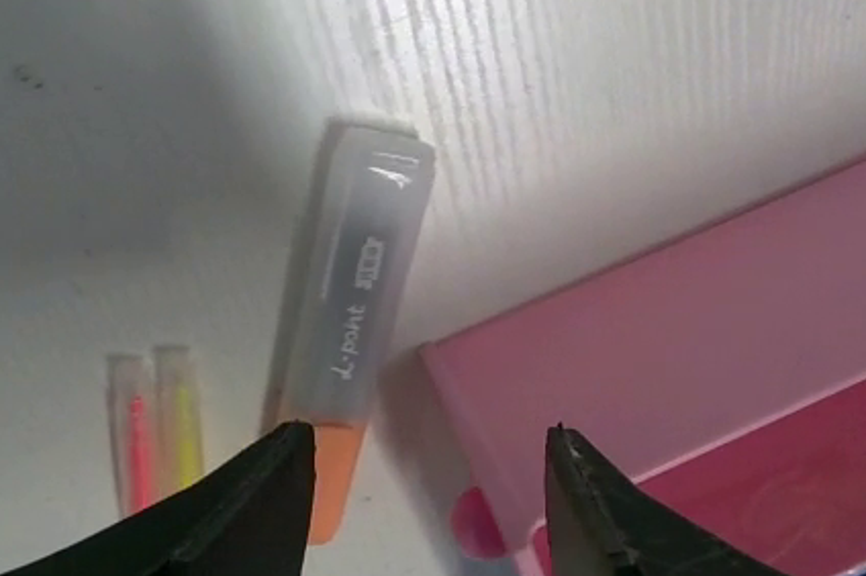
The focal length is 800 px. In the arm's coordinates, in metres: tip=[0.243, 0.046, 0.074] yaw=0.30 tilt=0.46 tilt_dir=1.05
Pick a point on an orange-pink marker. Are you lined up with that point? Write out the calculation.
Orange-pink marker: pixel (352, 303)
Spot straight below the gripper: (348, 287)
Gap right in the picture ~ 0.001 m
Gap up in the picture ~ -0.004 m
Picture right, in the arm's axes = (cos(yaw), sin(yaw)) = (cos(0.30), sin(0.30)) = (0.955, 0.296)
Picture up, in the arm's axes = (-sin(yaw), cos(yaw)) = (-0.296, 0.955)
Move = gap right * picture right + gap up * picture up = 0.001 * (0.955, 0.296) + (-0.004) * (-0.296, 0.955) = (0.002, -0.004) m
Target = tip + move = (0.243, 0.046) + (0.002, -0.004) = (0.245, 0.042) m
Distance to move = sqrt(0.002**2 + (-0.004)**2) = 0.004 m
Lined up (within 0.02 m)? 0.004 < 0.02, so yes
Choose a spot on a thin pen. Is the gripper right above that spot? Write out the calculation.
Thin pen: pixel (156, 427)
Spot straight below the gripper: (348, 287)
Gap right in the picture ~ -0.052 m
Gap up in the picture ~ -0.033 m
Picture right, in the arm's axes = (cos(yaw), sin(yaw)) = (cos(0.30), sin(0.30)) = (0.955, 0.296)
Picture up, in the arm's axes = (-sin(yaw), cos(yaw)) = (-0.296, 0.955)
Move = gap right * picture right + gap up * picture up = -0.052 * (0.955, 0.296) + (-0.033) * (-0.296, 0.955) = (-0.040, -0.047) m
Target = tip + move = (0.243, 0.046) + (-0.040, -0.047) = (0.203, -0.001) m
Distance to move = sqrt((-0.040)**2 + (-0.047)**2) = 0.062 m
Lined up (within 0.02 m)? 0.062 >= 0.02, so no
